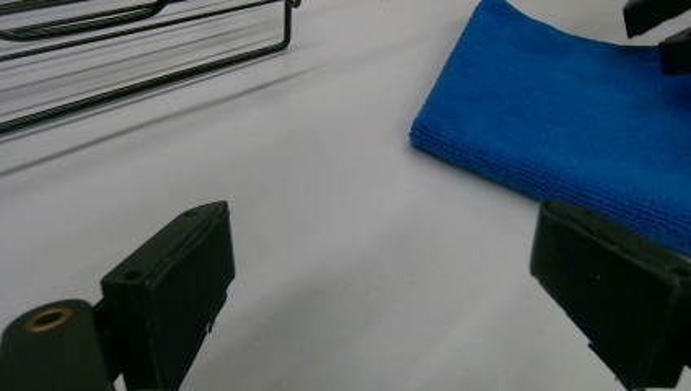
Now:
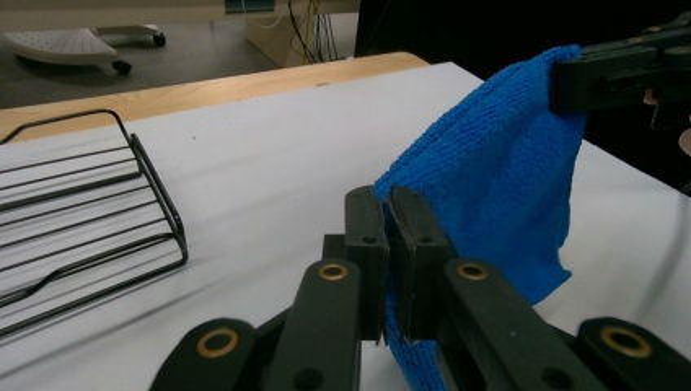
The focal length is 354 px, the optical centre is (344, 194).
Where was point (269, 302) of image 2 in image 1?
[387, 81]
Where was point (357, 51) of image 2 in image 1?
out of view
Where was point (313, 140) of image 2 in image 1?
out of view
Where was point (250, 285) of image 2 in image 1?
[362, 68]
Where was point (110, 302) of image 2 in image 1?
[215, 77]
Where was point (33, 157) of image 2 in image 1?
out of view
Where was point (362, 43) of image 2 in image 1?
out of view
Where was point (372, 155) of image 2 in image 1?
out of view
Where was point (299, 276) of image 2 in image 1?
[412, 61]
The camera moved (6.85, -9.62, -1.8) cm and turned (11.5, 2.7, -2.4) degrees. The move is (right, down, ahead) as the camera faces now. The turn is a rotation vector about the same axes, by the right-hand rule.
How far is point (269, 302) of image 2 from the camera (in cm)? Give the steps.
Match in image 1: (387, 81)
Lens distortion: small
With the camera's turn undone = (387, 81) rotated by (-11.5, -2.7, 2.4) degrees = (372, 157)
Parallax in y = 157 − 302 = -145 px
Pixels from centre = 157 − 194 = -37 px
Depth = (focal length × move down − pixels from centre × move ahead) / parallax = (354 × (-9.62) − (-37) × (-1.8)) / (-145) = (-3405.48 − 66.6) / (-145) = -3472.08 / (-145) = 23.9 cm
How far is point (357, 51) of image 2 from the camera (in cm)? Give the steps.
Match in image 1: out of view, so can't triangulate
Depth ≈ 151.3 cm
